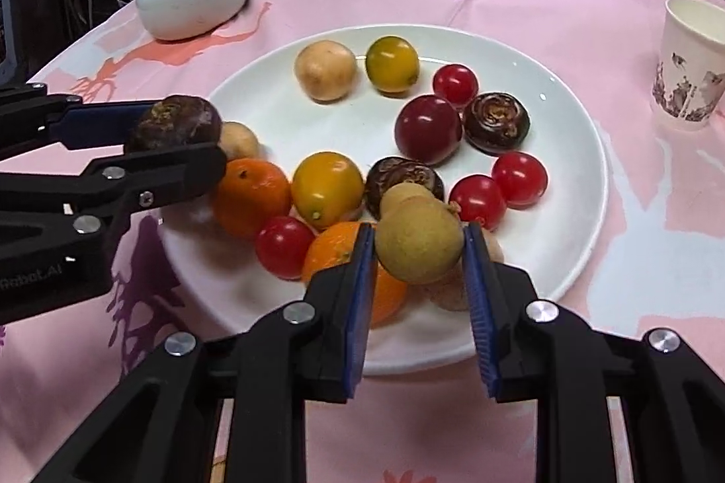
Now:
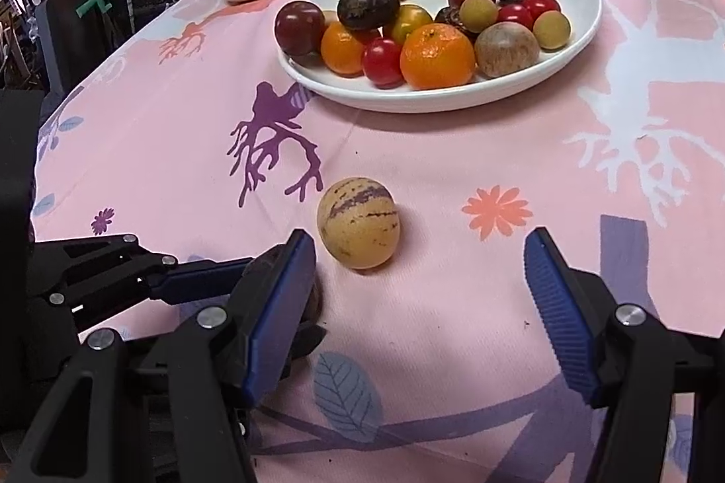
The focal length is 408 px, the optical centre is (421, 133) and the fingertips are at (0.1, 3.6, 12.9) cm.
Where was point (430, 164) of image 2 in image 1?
[333, 430]
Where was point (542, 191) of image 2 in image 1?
out of view
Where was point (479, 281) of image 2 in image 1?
out of view
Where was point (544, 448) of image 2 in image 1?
out of view
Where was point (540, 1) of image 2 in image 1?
[520, 167]
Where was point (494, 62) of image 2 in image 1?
[435, 293]
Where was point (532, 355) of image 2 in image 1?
out of view
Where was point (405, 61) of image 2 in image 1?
[310, 269]
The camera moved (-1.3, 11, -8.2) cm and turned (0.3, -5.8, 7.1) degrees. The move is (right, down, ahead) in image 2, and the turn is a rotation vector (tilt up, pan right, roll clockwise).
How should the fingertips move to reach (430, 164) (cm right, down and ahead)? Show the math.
Match in image 1: (333, 430)
Lens distortion: too large to triangulate
Estimated depth ≈ 22.3 cm
Right of the camera = (x − centre x) × depth ÷ focal length = (430 − 421) × 22.3 ÷ 408 = 0.5 cm
Down from the camera = (y − centre y) × depth ÷ focal length = (164 − 133) × 22.3 ÷ 408 = 1.7 cm
Offset = (right, down, depth) − fingertips = (0.5, 1.7, 22.3) − (0.1, 3.6, 12.9) = (0.4, -1.9, 9.4) cm
Is that point where the fingertips would close? no
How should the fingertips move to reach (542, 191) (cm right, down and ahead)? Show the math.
Match in image 1: out of view, so can't triangulate
Estimated depth ≈ 19.5 cm
Right of the camera ≈ 6.0 cm
Down from the camera ≈ 2.9 cm
Offset = (right, down, depth) − fingertips = (6.0, 2.9, 19.5) − (0.1, 3.6, 12.9) = (5.9, -0.7, 6.6) cm
Is that point where the fingertips would close? no
